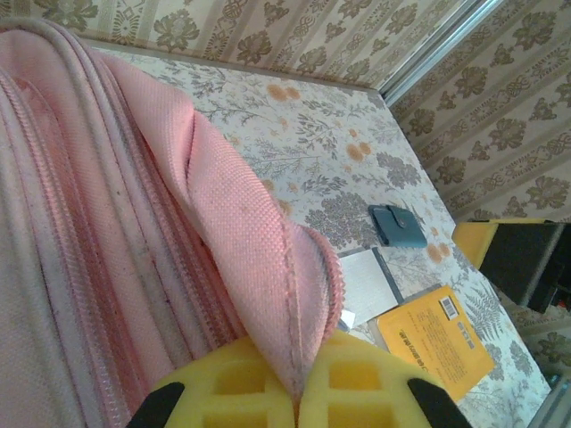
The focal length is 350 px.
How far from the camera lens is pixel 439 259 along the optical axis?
64.5 centimetres

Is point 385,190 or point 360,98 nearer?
point 385,190

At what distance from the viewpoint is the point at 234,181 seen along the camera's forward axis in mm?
88

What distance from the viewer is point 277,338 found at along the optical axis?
6.9 cm

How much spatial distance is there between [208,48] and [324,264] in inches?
22.97

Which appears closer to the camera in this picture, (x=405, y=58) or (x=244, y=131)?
(x=244, y=131)

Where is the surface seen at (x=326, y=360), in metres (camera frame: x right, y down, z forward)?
(0.008, 0.030, 0.071)

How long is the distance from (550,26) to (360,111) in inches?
14.54

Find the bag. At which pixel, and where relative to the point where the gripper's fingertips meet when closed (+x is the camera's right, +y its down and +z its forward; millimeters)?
(241, 223), offset (-13, -32, -13)

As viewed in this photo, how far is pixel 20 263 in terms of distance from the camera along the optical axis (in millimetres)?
100

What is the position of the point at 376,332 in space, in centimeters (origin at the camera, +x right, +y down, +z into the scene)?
(11.9, 15.9, 46.7)

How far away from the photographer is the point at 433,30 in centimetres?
76.2

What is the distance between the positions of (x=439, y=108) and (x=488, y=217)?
276 mm

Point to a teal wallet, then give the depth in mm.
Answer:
(399, 226), 597 mm

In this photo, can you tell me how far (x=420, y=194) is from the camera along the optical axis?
72.1 centimetres

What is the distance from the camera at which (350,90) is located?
77.1 centimetres

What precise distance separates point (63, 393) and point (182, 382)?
0.055m

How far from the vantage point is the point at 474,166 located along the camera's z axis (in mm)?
770

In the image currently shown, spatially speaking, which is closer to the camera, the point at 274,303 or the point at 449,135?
the point at 274,303
